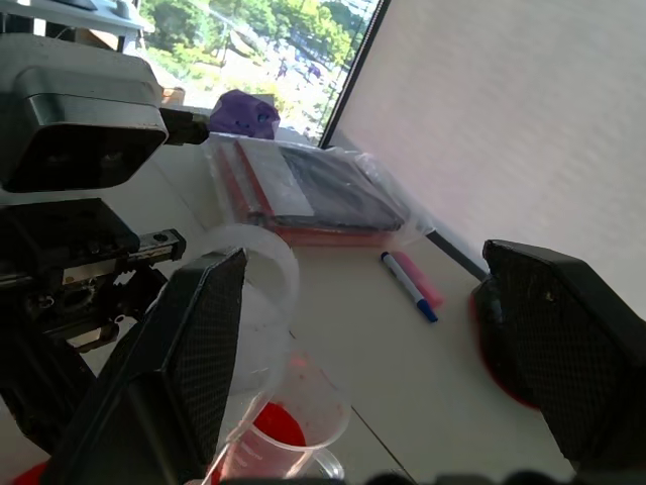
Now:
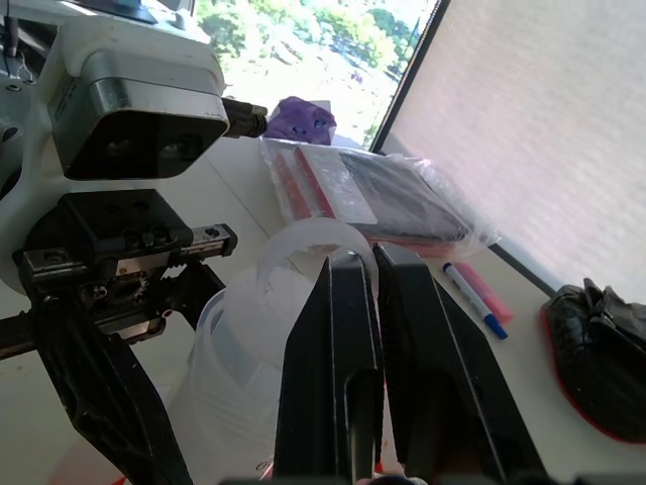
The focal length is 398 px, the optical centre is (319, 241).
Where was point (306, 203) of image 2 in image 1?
[244, 197]
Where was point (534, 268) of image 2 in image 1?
[472, 254]
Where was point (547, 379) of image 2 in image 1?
[472, 355]
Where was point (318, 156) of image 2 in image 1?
[257, 150]
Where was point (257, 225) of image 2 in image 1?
[198, 219]
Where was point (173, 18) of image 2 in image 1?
[114, 5]
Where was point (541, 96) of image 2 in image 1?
[474, 92]
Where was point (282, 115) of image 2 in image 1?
[224, 109]
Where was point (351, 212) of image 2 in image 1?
[288, 205]
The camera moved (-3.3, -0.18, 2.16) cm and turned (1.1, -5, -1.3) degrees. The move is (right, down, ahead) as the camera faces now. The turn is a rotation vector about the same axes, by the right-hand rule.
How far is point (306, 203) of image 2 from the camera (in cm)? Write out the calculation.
Same point in image 1: (244, 197)
Lens distortion: small
With the camera's turn undone = (244, 197) rotated by (-1.1, 5, 1.3) degrees = (280, 204)
Parallax in x = 280 - 306 = -26 px
Pixels from centre = 280 - 319 = -39 px
Depth = (focal length · move right - pixels from centre · move ahead) / parallax = (398 · (-3.3) - (-39) · 2.16) / (-26) = (-1313.4 - (-84.24)) / (-26) = -1229.16 / (-26) = 47.3 cm
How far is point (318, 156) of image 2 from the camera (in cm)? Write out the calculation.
Same point in image 1: (257, 150)
Lens distortion: small
With the camera's turn undone = (257, 150) rotated by (-1.1, 5, 1.3) degrees = (294, 158)
Parallax in x = 294 - 318 = -24 px
Pixels from centre = 294 - 319 = -25 px
Depth = (focal length · move right - pixels from centre · move ahead) / parallax = (398 · (-3.3) - (-25) · 2.16) / (-24) = (-1313.4 - (-54)) / (-24) = -1259.4 / (-24) = 52.5 cm
